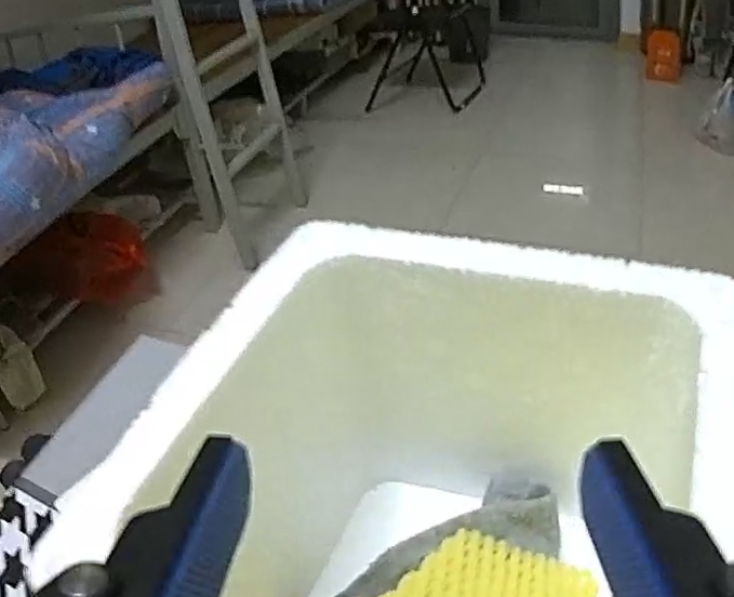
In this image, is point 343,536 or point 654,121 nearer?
point 343,536

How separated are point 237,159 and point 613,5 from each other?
8.174ft

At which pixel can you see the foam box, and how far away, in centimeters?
(719,396), 16.9 centimeters

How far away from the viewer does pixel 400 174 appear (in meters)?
2.30

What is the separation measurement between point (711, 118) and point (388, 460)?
7.737 ft

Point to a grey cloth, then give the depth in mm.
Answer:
(520, 499), 274 mm

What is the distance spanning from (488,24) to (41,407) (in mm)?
2782

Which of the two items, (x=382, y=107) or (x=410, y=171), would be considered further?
(x=382, y=107)

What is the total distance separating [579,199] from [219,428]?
2007 millimetres

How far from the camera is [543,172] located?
220.0 cm

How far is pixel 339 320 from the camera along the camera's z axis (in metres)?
0.26

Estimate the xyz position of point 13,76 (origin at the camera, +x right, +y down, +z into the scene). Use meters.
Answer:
(-1.186, -0.721, 1.891)

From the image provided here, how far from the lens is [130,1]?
2.76 meters

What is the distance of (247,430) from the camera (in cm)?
21.8

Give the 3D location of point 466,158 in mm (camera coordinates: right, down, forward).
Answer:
(357, -506, 2348)

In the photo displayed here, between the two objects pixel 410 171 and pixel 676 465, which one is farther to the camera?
pixel 410 171

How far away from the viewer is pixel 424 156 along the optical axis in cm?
240.3

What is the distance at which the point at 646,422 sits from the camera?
8.85 inches

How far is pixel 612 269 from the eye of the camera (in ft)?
0.73
